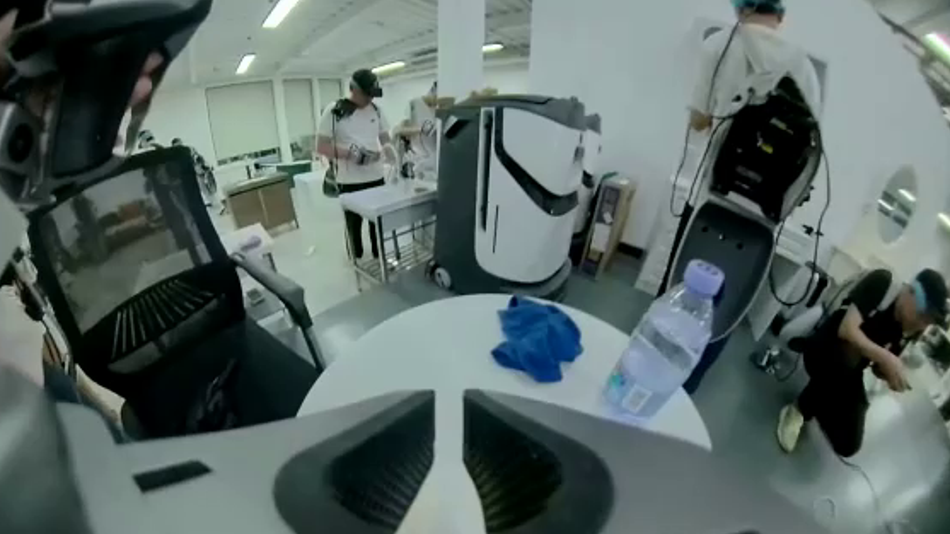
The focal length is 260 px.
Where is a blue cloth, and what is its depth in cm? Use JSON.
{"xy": [539, 340], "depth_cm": 30.0}
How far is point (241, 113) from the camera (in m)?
4.008
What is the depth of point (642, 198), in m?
1.719
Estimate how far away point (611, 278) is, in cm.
163.4
